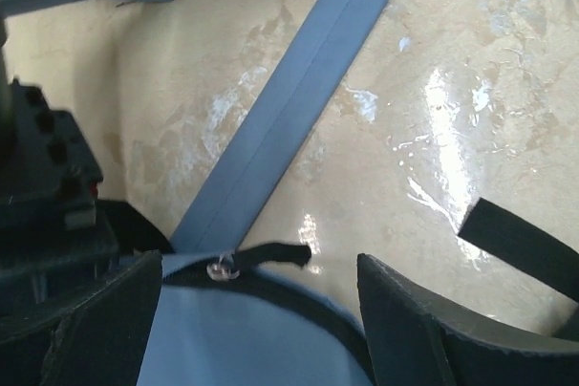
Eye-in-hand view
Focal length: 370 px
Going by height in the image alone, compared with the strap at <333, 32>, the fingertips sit lower.
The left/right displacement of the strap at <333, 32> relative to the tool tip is 4.6 centimeters to the right.
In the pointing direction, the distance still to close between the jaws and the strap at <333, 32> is 17.4 centimeters.
